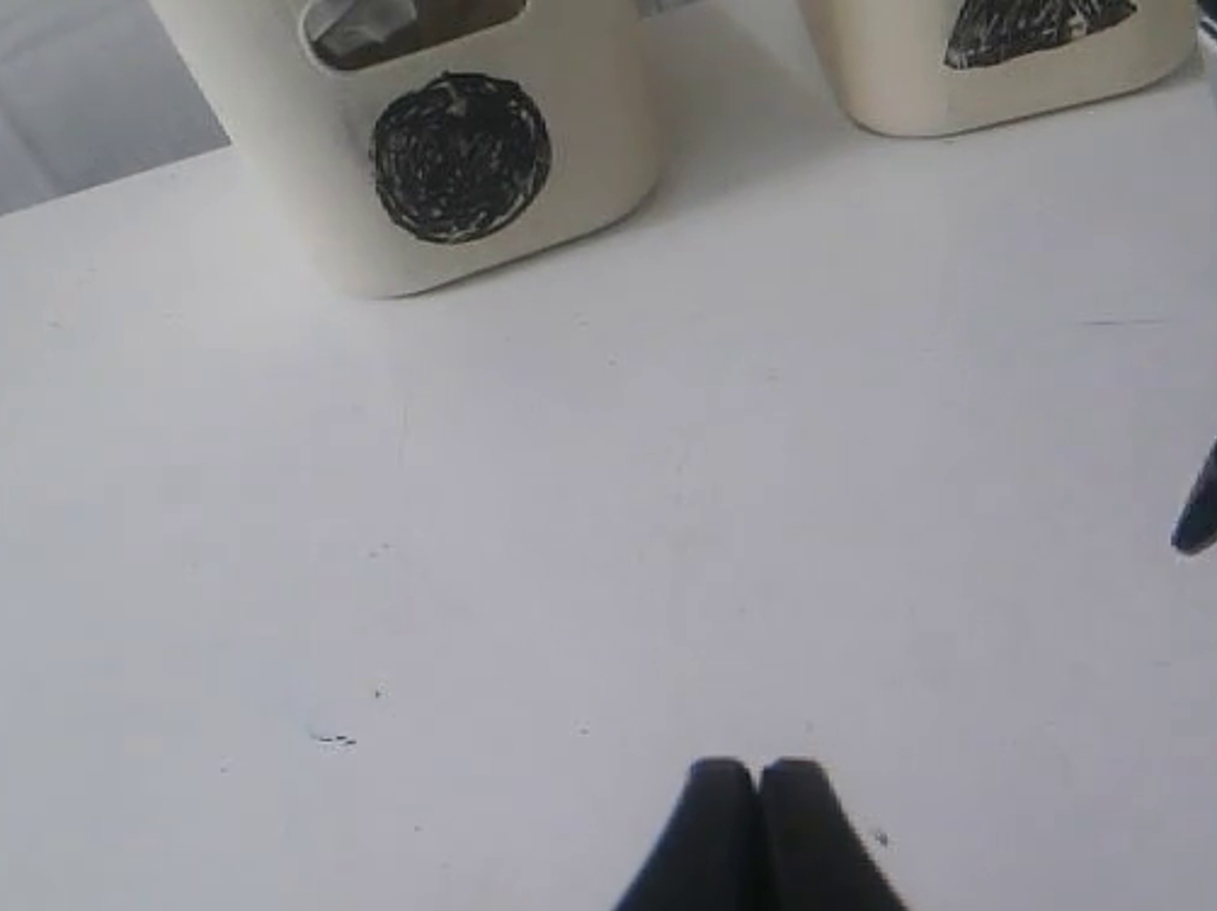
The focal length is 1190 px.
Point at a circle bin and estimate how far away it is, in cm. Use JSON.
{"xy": [430, 158], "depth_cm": 44.5}
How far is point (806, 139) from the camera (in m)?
0.525
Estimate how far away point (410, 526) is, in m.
0.381
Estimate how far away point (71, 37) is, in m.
0.658
